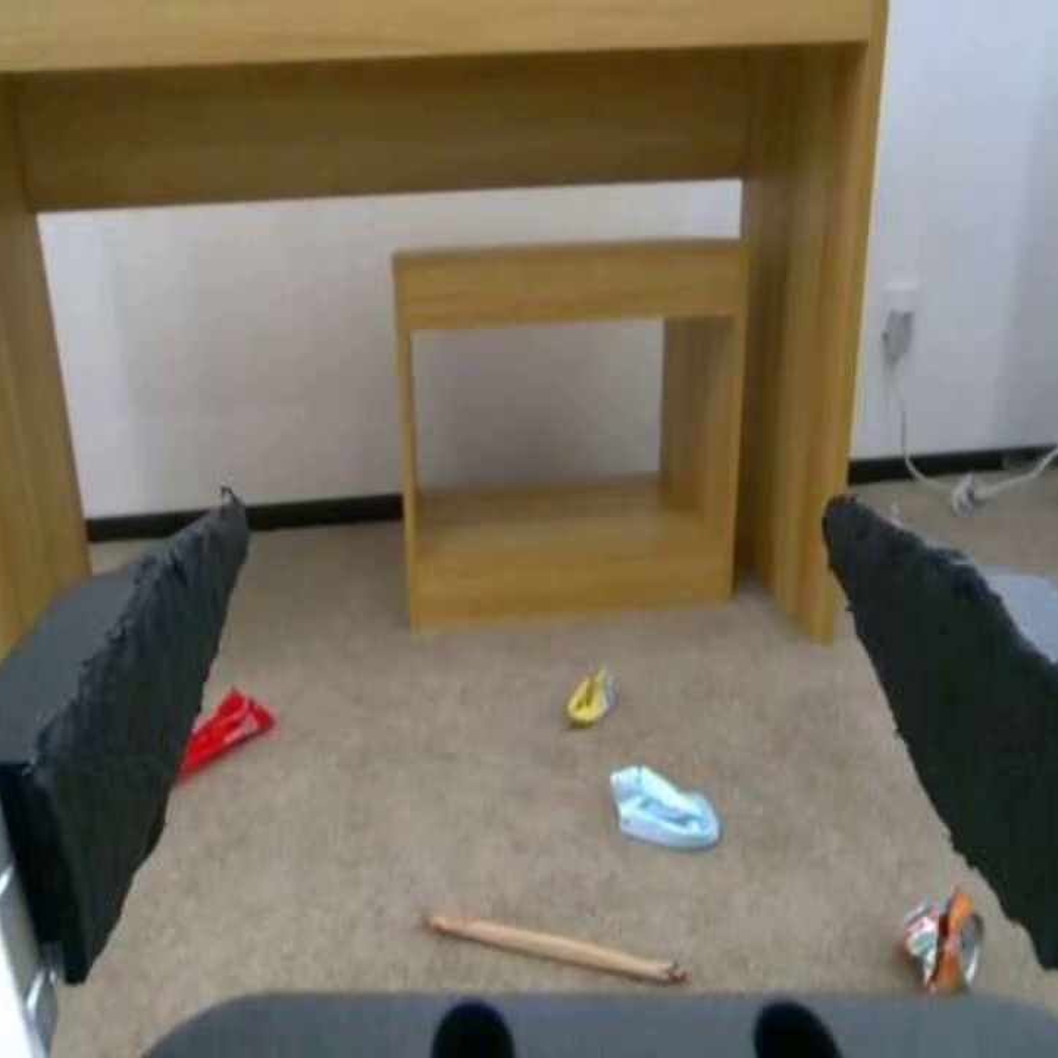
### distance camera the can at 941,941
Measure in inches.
24.5 inches

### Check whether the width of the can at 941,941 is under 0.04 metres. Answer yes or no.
no

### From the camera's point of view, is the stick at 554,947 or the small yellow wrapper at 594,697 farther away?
the small yellow wrapper

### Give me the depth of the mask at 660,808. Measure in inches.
31.4 inches

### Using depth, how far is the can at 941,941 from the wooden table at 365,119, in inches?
47.5 inches

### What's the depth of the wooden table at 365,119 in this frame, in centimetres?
124.3 centimetres

